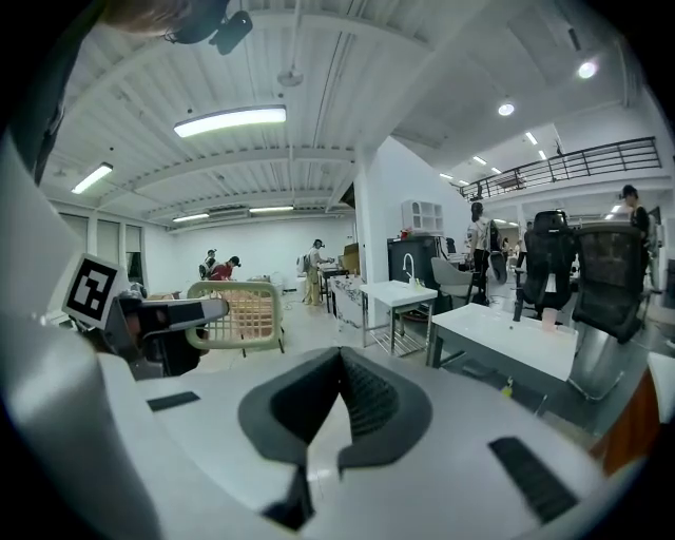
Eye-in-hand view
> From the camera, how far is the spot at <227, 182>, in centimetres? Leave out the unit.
269.5
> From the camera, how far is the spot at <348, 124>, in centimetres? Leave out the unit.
167.5
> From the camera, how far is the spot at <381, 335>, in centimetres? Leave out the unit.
190.1
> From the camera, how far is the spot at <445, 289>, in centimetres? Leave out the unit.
149.2
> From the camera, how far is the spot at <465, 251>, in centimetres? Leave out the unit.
374.3
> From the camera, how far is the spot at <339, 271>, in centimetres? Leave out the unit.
314.4
